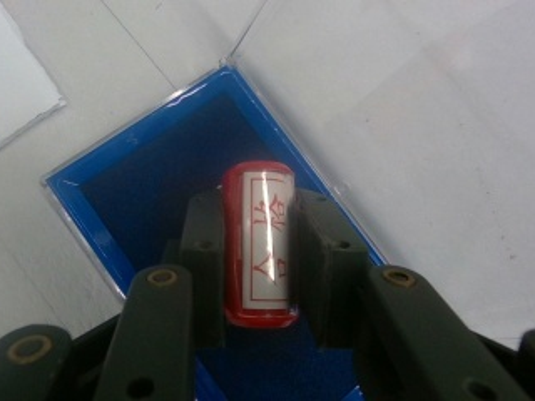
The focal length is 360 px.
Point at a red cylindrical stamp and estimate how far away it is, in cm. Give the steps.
Location: (258, 181)
Edge pixels: (258, 162), (260, 326)
Size in the image = sqrt((260 - 258)^2 + (326 - 162)^2) = 164 px
Real size: about 4.1 cm
Distance = focal length * real size / size in the image = 360 * 4.1 / 164 = 9.0 cm
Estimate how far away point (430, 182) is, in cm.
16.0
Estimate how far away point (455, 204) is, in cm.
16.0
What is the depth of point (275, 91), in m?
0.160
